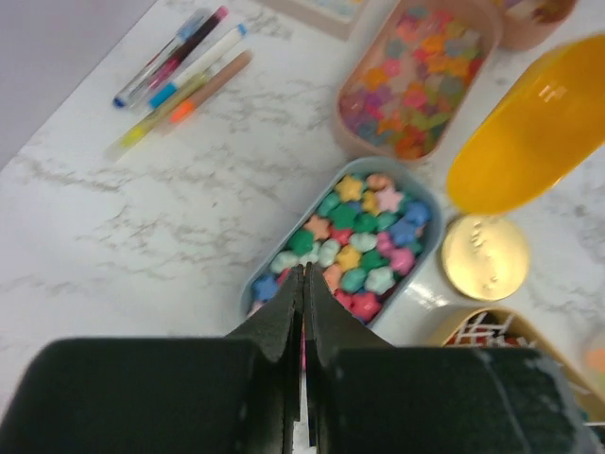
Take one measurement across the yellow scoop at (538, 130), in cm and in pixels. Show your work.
True span: about 5.9 cm
Opposite edges: (506, 93), (572, 168)
Span in pixels = sqrt((572 - 506)^2 + (168 - 93)^2) = 100 px
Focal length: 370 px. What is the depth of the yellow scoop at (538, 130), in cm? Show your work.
Depth = focal length * true span / span in pixels = 370 * 5.9 / 100 = 21.8 cm
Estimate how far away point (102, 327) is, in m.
0.32
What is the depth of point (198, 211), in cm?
34.3
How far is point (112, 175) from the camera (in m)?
0.34
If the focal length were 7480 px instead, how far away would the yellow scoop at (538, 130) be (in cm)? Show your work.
Depth = focal length * true span / span in pixels = 7480 * 5.9 / 100 = 441.3 cm
